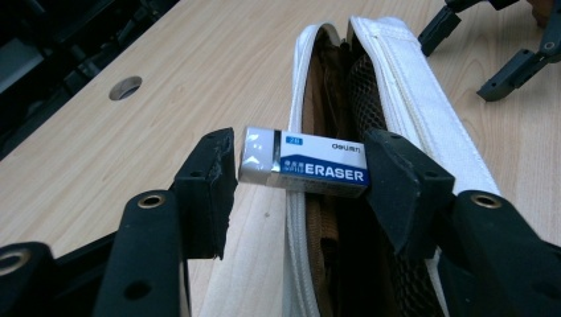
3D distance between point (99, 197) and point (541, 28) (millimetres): 448
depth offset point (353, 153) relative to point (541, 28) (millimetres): -162
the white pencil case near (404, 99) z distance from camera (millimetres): 136
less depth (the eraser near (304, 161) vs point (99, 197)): eraser near (304, 161)
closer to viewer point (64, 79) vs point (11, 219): point (11, 219)
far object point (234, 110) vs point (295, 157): point (234, 110)
